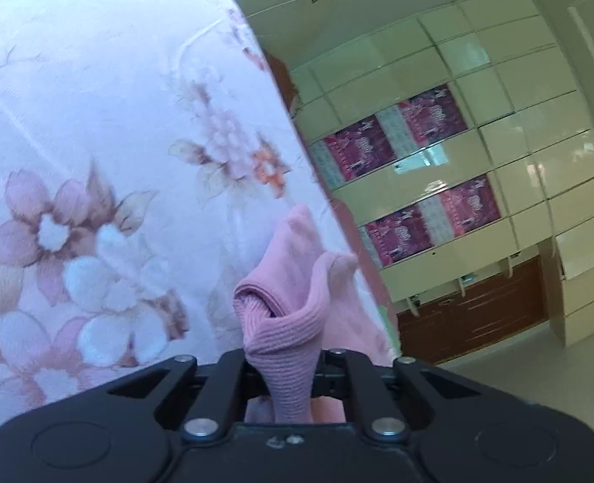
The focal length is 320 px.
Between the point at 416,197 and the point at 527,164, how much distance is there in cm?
98.3

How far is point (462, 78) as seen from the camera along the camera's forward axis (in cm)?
187.7

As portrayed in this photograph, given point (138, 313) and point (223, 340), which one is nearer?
point (138, 313)

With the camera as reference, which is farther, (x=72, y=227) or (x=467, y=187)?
(x=467, y=187)

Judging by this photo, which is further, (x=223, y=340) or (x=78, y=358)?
(x=223, y=340)

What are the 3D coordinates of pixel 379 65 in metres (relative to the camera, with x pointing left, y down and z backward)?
(-0.595, -1.296, -2.014)

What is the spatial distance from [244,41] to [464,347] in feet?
11.491

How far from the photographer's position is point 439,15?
5.701 feet

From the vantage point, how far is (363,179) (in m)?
2.322

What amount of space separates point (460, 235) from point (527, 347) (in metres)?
1.636

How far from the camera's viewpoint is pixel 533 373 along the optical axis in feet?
7.186

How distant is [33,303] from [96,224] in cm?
4.5

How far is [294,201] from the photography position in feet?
1.065

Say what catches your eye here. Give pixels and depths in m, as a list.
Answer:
- floral sheet (70, 121): 0.109 m

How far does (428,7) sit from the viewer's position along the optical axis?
169.5 cm

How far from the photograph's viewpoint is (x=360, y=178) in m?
2.325

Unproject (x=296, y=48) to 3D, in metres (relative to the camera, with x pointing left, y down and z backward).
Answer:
(0.003, -1.223, -1.736)

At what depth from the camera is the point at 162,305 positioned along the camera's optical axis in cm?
13.0
